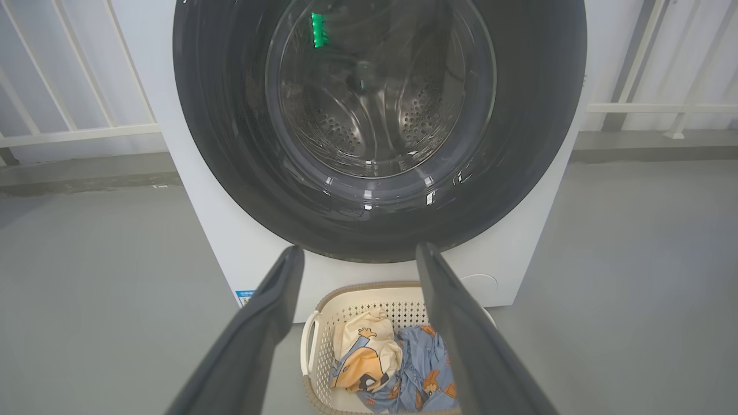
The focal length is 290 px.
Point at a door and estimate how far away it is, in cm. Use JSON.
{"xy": [230, 144], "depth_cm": 35.9}
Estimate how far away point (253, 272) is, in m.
0.505
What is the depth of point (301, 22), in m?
0.320
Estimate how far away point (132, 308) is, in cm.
65.7
